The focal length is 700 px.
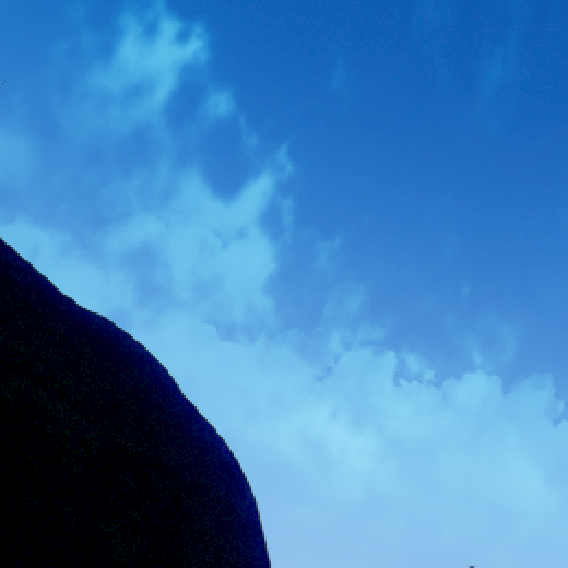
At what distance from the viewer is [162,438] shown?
8149 millimetres

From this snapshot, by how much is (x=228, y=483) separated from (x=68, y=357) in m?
2.34

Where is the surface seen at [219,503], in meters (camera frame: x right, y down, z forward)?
(-0.70, 2.38, 7.57)

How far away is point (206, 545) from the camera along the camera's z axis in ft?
22.6

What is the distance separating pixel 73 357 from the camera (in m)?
8.71

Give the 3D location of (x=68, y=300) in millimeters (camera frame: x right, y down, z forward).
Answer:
(-2652, 290, 9759)

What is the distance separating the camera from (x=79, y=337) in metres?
9.01

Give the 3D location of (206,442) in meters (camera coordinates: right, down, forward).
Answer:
(-0.90, 1.89, 8.42)

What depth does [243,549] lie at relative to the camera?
7.46 meters

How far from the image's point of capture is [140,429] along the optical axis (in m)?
8.05

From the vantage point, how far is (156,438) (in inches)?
318

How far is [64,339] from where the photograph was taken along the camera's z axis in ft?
29.0

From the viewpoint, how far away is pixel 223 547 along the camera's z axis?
23.5 feet
